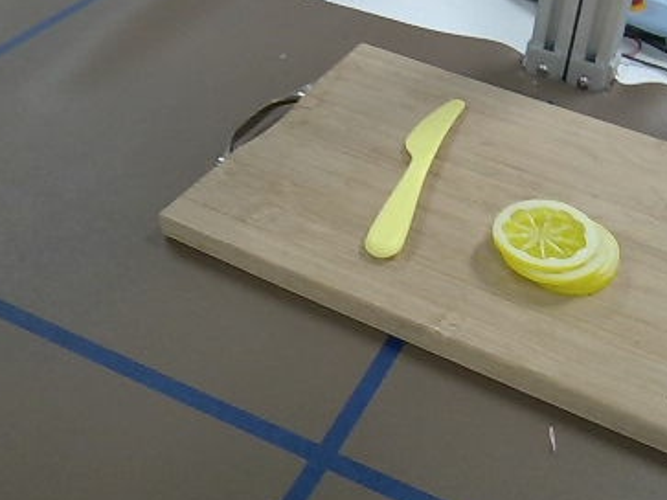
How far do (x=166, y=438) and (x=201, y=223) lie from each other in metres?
0.14

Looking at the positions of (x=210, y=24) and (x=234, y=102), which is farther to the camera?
(x=210, y=24)

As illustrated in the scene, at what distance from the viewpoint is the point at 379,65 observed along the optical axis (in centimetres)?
62.8

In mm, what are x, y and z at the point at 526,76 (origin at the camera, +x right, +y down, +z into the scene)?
(147, -133, 640)

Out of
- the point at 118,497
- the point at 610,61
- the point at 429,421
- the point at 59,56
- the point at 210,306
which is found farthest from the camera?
the point at 59,56

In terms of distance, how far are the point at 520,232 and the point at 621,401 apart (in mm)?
111

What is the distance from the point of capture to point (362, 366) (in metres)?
0.44

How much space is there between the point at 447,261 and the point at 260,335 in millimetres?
111

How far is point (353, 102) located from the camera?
0.59 m

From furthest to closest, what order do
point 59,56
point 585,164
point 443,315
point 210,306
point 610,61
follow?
point 59,56, point 610,61, point 585,164, point 210,306, point 443,315

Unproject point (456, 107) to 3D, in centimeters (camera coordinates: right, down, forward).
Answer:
(8.5, -9.8, 58.2)

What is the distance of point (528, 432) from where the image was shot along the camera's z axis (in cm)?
40.9

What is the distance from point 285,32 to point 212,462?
404 millimetres

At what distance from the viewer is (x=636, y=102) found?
0.61 meters

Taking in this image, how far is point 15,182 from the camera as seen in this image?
553 mm

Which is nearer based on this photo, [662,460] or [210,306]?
[662,460]

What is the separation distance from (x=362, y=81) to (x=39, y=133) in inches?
8.76

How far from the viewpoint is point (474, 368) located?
0.43 m

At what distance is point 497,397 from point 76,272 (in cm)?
24.5

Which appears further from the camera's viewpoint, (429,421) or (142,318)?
(142,318)

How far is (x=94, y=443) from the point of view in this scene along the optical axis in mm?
410

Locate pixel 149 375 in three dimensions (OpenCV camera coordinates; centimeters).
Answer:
(-9.2, 6.4, 43.9)

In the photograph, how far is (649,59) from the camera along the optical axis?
868 millimetres
